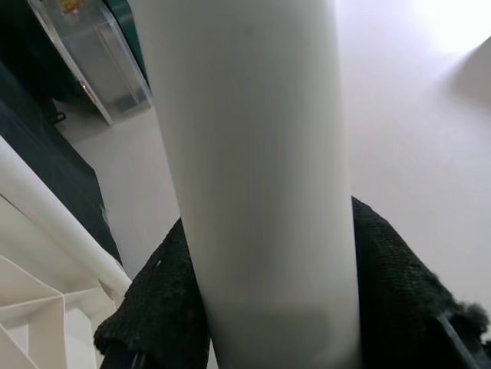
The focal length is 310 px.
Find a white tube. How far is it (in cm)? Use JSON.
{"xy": [242, 71], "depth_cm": 5.2}
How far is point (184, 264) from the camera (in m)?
0.07
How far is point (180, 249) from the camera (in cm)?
6.8
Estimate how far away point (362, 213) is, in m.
0.07
